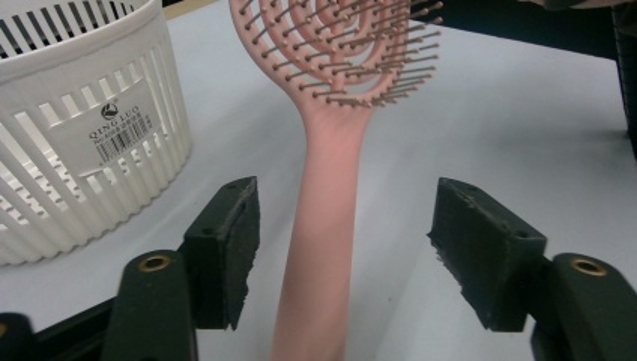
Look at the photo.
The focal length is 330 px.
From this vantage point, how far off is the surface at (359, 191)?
0.217 m

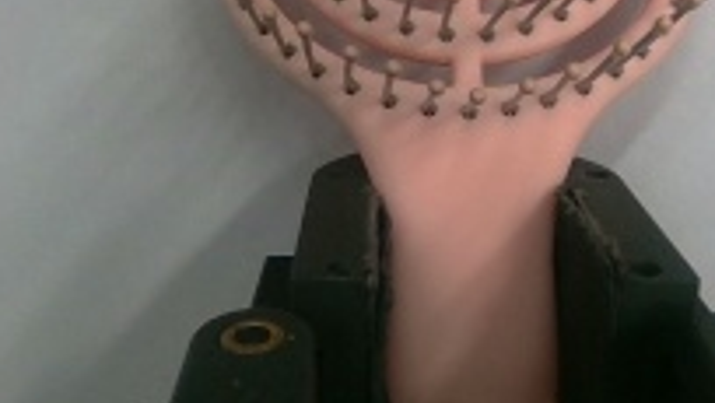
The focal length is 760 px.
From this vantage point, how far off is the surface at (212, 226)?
0.115 m

